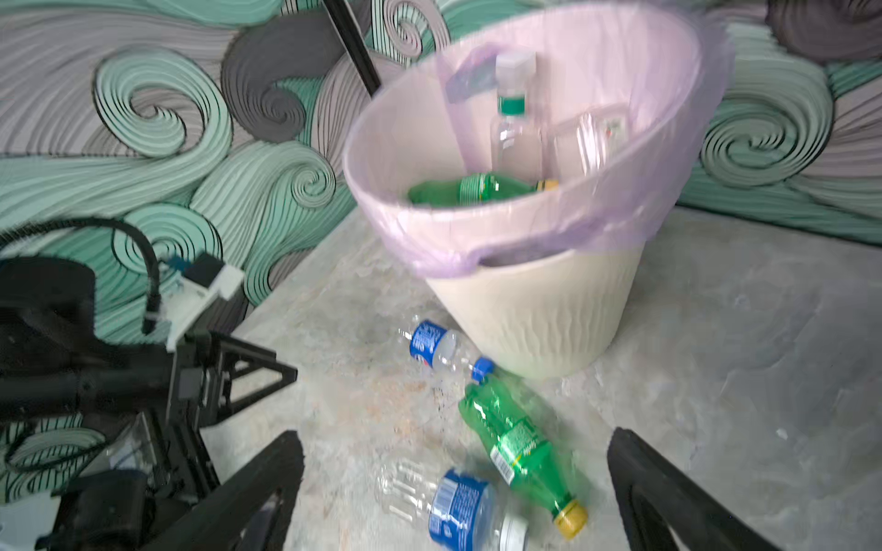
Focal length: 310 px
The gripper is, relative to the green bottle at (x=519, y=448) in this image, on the left.
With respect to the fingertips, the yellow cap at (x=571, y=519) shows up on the right side of the frame.
